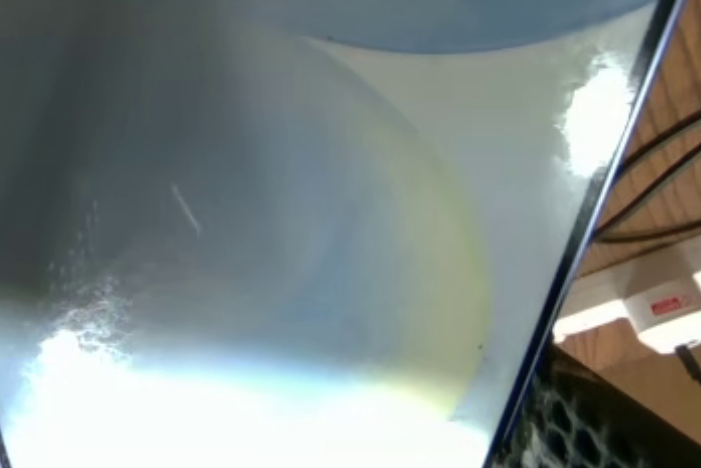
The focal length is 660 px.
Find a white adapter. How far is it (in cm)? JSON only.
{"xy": [651, 290], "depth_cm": 43.9}
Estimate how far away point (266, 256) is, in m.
0.074
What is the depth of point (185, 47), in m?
0.063
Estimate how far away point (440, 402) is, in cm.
8.5
